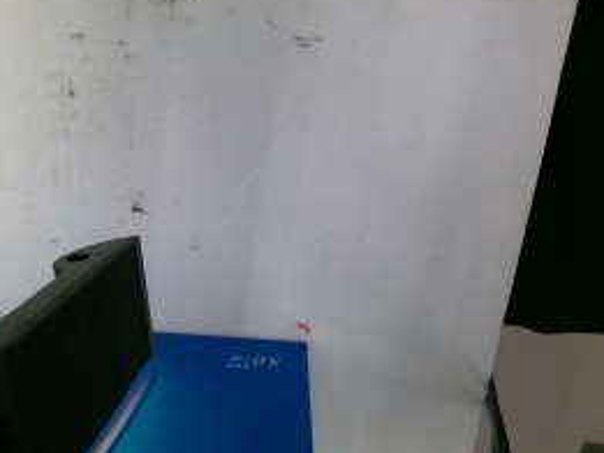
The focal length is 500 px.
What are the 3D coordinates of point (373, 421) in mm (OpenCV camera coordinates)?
(56, 150, 378)

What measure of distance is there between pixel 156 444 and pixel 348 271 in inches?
6.25

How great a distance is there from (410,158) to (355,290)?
0.097m

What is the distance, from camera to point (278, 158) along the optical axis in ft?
1.043

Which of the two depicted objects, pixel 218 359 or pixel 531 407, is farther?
pixel 531 407

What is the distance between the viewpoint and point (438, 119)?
31.3cm

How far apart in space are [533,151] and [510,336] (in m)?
0.854

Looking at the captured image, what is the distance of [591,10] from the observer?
0.322m

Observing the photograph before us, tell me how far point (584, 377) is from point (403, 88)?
1.080m

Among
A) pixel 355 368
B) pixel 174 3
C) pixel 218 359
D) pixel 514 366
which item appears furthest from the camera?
pixel 514 366

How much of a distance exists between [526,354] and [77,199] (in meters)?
1.034

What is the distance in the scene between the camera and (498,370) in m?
1.089

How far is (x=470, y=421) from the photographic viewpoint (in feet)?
1.252

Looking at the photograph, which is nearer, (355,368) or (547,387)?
(355,368)

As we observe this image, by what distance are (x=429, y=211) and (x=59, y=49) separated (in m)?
0.241

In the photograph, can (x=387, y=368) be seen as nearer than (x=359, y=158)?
No

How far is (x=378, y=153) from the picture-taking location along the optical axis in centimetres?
31.8

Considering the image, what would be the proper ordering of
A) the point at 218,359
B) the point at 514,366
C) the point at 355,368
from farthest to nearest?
the point at 514,366
the point at 355,368
the point at 218,359

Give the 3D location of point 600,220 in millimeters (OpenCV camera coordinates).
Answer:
(225, -5, 360)

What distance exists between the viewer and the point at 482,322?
35.6 cm

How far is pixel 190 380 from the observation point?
0.979 feet

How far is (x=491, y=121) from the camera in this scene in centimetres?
31.4

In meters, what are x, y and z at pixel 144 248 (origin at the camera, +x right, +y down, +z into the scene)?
(-0.100, 0.014, 0.333)
